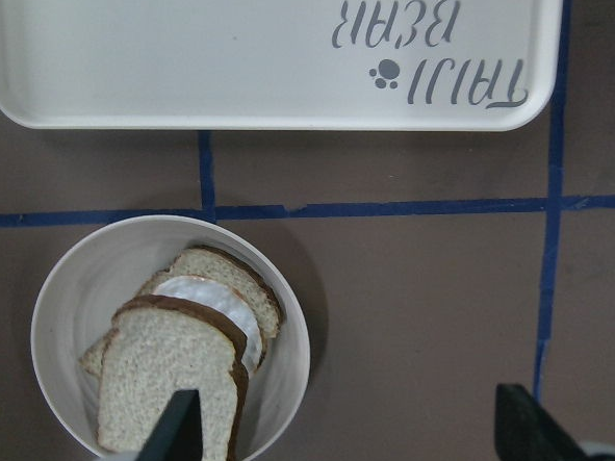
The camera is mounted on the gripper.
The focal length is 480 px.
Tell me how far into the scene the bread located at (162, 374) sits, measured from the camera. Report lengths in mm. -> Around 326 millimeters.
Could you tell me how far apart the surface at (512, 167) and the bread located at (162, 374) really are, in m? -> About 0.278 meters, straight-line.
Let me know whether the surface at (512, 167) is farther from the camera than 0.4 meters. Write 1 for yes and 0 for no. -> 0
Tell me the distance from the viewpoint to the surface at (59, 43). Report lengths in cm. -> About 33.2 centimeters.
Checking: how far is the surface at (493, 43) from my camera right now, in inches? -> About 12.6 inches from the camera.
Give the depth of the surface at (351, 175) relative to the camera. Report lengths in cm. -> Close to 34.1 centimeters.
